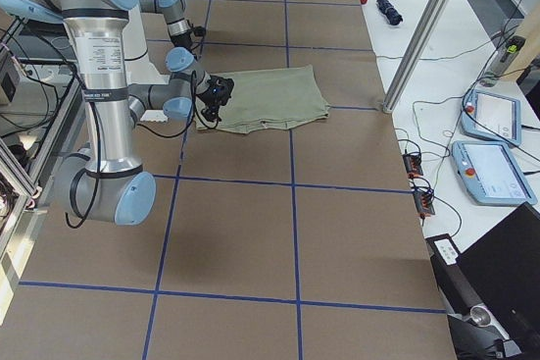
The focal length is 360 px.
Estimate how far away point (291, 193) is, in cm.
121.8
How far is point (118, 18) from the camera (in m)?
0.637
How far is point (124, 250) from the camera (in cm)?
109.1
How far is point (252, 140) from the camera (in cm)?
135.1
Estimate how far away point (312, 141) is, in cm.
135.3
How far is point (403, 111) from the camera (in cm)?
159.1
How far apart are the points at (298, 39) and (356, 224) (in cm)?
101.0
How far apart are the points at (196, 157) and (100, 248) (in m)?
0.453
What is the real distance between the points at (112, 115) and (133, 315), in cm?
56.4
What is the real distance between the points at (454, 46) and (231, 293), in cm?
178.5
